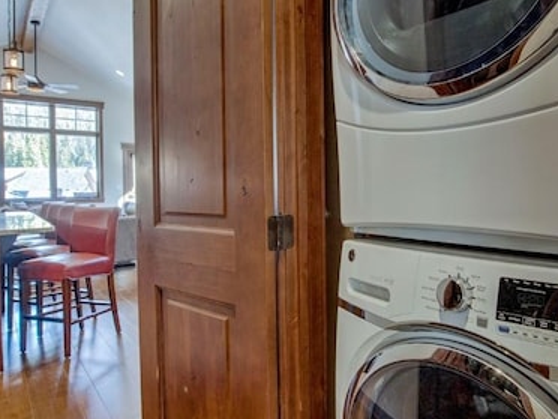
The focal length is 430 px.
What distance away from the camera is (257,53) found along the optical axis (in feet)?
3.48

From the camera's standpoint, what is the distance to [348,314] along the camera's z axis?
97cm

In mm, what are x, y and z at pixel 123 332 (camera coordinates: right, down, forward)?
(-1154, 930, 3541)

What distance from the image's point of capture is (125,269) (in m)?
6.03

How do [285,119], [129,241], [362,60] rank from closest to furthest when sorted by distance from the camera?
[362,60], [285,119], [129,241]

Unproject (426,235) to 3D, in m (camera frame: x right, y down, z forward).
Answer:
(0.31, 0.05, 0.86)

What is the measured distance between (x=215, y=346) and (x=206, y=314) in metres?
0.09

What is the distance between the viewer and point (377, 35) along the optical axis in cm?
91

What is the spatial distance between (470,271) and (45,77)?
971 cm

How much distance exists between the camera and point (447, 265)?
77cm

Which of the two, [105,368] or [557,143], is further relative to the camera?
[105,368]

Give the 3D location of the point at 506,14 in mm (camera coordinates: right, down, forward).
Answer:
(397, -340, 687)

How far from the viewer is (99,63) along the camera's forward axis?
823 centimetres

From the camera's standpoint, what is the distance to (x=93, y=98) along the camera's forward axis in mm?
9150

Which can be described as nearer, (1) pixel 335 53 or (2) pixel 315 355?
(1) pixel 335 53

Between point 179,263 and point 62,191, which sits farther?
point 62,191

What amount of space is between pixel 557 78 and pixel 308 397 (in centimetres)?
96

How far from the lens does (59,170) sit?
29.2 ft

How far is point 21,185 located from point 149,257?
27.1 feet

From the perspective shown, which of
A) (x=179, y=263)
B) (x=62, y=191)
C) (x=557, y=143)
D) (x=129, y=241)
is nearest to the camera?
(x=557, y=143)

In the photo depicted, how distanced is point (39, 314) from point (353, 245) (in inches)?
136

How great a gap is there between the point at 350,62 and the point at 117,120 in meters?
9.29

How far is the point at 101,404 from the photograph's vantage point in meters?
2.45
